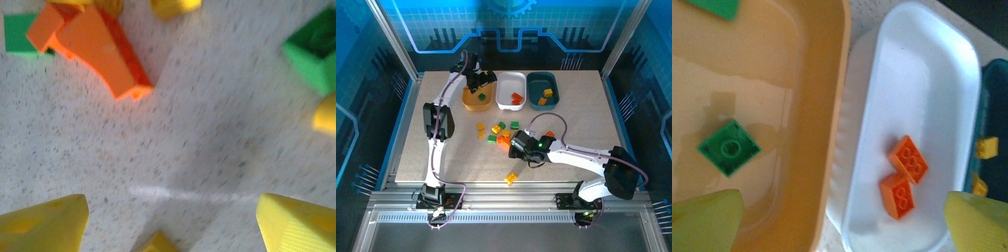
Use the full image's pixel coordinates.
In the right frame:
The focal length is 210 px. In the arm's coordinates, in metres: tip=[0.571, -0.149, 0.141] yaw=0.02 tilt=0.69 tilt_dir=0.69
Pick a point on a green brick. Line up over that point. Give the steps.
Green brick: pixel (729, 148)
Spot straight below the gripper: (777, 155)
Error right in the image ≈ -0.040 m
Error up in the image ≈ 0.014 m
Image right, in the arm's axes = (cos(yaw), sin(yaw)) = (cos(0.02), sin(0.02)) = (1.000, 0.020)
Image up, in the arm's axes = (-sin(yaw), cos(yaw)) = (-0.020, 1.000)
Move = error right × image right + error up × image up = -0.040 × (1.000, 0.020) + 0.014 × (-0.020, 1.000) = (-0.040, 0.013) m
New position = tip + move = (0.571, -0.149) + (-0.040, 0.013) = (0.531, -0.136) m
Distance to move = √((-0.040)² + 0.013²) = 0.042 m
Already lined up (within 0.02 m)? 0.042 ≥ 0.02, so no
